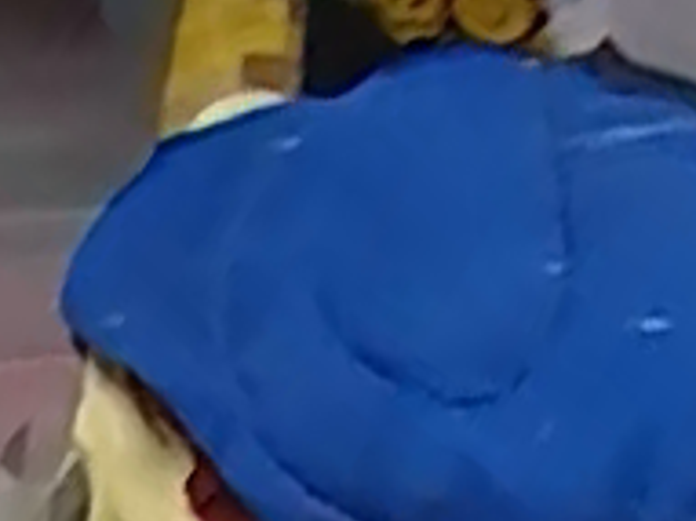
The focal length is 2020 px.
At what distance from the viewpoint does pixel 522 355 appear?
406 mm

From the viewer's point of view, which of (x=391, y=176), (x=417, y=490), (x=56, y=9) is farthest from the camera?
(x=56, y=9)

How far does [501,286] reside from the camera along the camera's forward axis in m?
0.42

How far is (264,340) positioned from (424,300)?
0.03m

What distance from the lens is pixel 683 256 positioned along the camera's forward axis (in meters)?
0.42

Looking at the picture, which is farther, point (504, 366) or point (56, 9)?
point (56, 9)

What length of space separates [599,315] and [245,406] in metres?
0.07

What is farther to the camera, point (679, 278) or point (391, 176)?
point (391, 176)

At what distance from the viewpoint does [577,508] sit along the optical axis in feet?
1.25

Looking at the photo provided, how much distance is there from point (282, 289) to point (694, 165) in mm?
101

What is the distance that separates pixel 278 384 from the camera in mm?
400

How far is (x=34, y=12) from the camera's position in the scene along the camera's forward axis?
0.62 m

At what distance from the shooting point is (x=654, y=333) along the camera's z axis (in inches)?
15.54

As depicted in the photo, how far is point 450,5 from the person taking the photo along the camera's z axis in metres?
1.41

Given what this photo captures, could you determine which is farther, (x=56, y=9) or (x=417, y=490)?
(x=56, y=9)

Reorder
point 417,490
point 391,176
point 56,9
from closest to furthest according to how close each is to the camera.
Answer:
1. point 417,490
2. point 391,176
3. point 56,9

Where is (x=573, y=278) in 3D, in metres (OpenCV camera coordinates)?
(0.047, 0.004, 0.420)

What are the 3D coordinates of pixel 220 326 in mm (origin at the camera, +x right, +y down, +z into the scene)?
(-26, 13, 414)

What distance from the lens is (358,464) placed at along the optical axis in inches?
15.33

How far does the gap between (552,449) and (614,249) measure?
0.179 ft

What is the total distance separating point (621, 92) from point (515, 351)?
10.2 centimetres

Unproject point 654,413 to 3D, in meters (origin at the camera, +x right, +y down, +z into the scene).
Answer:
(0.059, 0.030, 0.390)

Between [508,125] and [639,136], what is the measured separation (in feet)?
0.10
